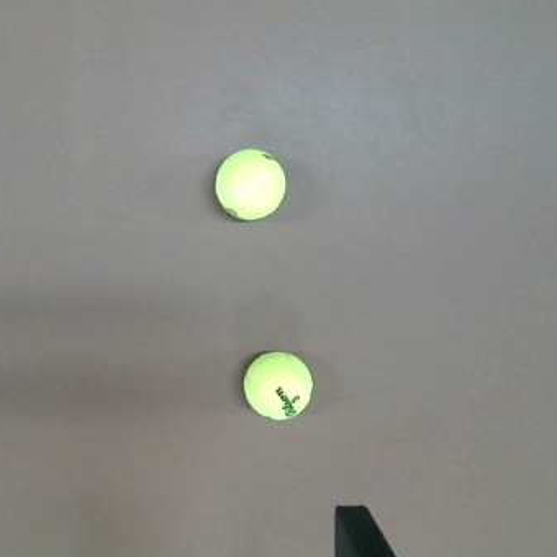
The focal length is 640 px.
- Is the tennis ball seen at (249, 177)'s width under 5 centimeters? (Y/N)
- N
